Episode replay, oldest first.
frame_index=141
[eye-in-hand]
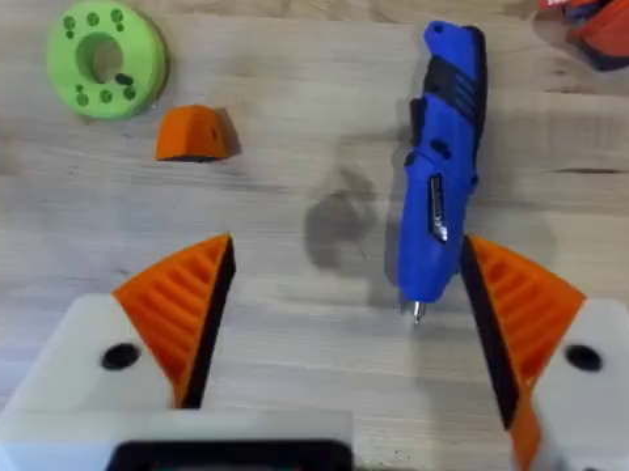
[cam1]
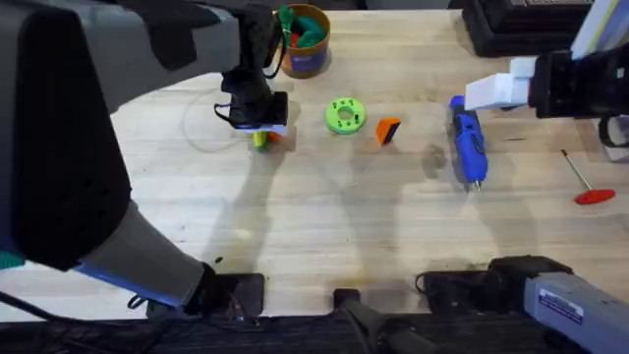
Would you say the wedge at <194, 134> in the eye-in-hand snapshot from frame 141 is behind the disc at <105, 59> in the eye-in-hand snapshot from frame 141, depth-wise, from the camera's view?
Nope.

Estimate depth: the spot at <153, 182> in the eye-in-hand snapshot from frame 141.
That's 40.3 centimetres.

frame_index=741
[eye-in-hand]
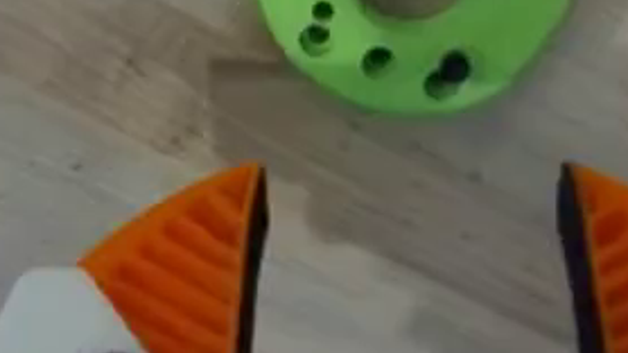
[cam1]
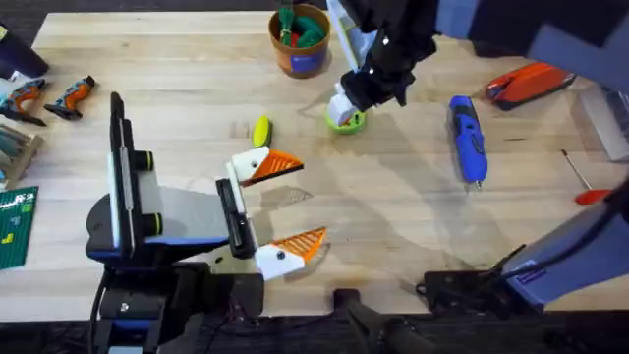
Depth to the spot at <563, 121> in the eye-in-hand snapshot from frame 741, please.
Close to 26.1 centimetres.

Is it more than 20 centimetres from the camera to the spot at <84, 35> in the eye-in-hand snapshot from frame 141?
Yep.

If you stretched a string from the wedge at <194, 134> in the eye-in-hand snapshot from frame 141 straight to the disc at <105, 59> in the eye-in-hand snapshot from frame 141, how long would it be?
I get 13.2 centimetres.

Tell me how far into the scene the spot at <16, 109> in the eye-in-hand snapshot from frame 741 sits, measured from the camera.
Depth: 27.2 centimetres.

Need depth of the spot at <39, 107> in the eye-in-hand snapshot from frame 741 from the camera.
About 27.1 centimetres from the camera.

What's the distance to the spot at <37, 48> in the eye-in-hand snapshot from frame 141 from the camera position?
It's about 39.9 centimetres away.

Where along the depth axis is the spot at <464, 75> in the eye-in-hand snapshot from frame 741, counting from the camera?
Estimated at 23.7 centimetres.

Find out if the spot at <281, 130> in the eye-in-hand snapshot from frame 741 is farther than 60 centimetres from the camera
Nope.

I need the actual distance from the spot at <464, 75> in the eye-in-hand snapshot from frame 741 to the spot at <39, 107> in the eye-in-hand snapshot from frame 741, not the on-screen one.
approx 13.4 centimetres

